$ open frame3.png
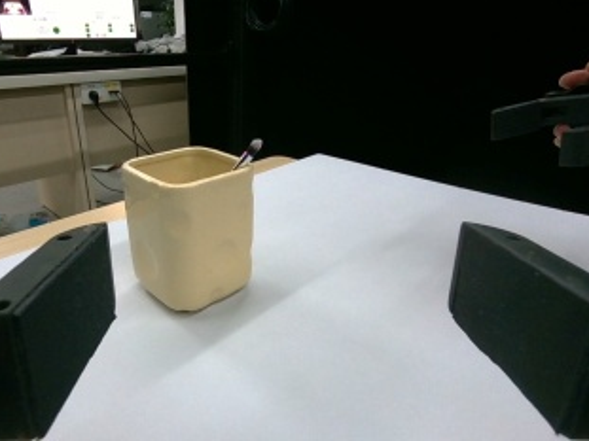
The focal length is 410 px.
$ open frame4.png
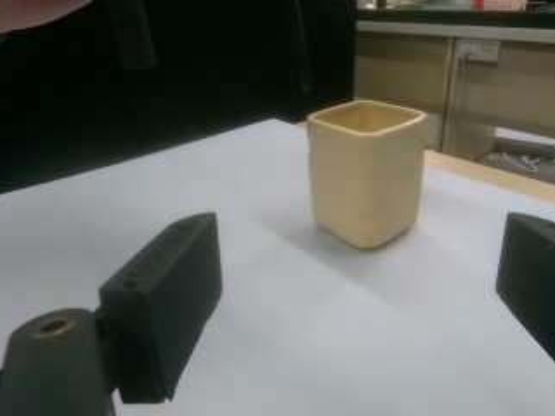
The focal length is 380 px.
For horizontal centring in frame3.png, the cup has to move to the right.
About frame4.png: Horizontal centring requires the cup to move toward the left.
